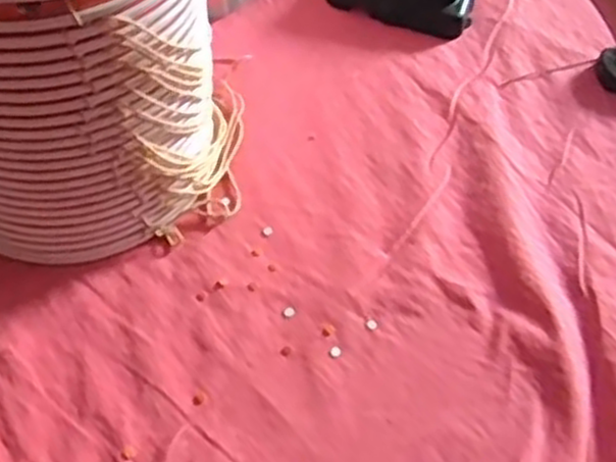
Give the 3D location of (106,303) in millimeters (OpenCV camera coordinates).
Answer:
(-110, 39, 438)

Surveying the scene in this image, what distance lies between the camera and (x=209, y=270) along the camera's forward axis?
1.494ft

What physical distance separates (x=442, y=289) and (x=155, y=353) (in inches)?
6.42

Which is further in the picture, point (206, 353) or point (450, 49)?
point (450, 49)

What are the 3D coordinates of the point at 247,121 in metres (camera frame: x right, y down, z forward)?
(-0.040, -0.072, 0.519)

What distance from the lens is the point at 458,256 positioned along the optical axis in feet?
1.570

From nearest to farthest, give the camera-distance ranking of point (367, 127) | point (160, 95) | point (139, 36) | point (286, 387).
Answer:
point (139, 36) → point (160, 95) → point (286, 387) → point (367, 127)

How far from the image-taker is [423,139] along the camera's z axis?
1.725ft

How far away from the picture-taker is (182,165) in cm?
42.7

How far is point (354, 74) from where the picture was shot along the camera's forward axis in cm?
55.0

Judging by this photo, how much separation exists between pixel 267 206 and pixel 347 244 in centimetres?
5.3

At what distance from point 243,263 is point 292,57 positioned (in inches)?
6.93

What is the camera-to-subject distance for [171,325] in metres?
0.434

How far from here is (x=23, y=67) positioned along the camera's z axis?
331 mm

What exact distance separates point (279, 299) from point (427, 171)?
13.3 centimetres

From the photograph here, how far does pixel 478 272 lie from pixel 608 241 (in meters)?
0.087

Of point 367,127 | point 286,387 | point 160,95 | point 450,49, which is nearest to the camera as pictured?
point 160,95

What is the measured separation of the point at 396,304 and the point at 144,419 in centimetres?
14.9

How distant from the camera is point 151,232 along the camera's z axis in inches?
18.07

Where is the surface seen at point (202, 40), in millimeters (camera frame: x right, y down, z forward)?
(-57, -102, 415)

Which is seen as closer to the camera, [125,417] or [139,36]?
[139,36]

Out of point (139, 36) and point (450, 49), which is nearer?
point (139, 36)

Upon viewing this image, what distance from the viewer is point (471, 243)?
48.4 cm
